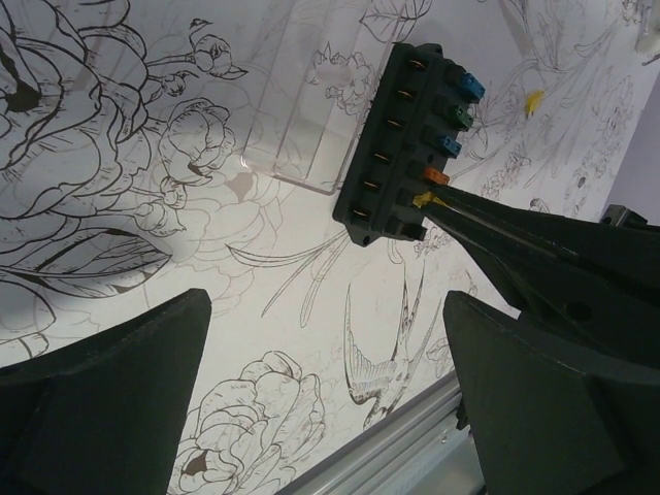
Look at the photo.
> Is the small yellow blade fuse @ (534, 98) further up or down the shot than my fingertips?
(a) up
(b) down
a
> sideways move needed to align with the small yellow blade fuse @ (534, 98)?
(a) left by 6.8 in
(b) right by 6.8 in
b
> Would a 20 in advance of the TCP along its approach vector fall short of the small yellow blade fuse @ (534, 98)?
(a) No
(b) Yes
a
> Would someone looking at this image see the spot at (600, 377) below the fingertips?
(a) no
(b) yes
b
